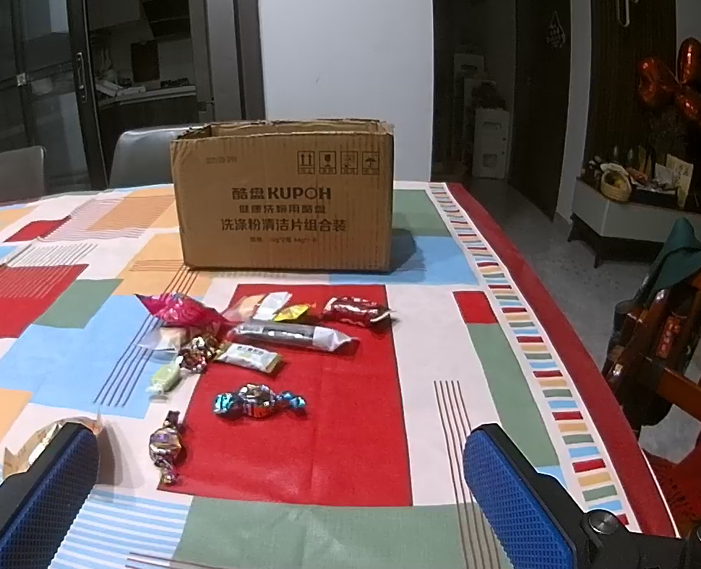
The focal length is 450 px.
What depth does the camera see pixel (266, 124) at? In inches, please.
~21.5 inches.
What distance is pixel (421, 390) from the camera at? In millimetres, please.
~330 millimetres.
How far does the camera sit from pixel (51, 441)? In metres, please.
~0.083 metres.
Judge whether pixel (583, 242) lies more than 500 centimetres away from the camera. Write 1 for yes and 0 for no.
0
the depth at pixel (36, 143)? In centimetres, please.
~154.6 centimetres.
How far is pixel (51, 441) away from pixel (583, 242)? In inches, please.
~110.5 inches.
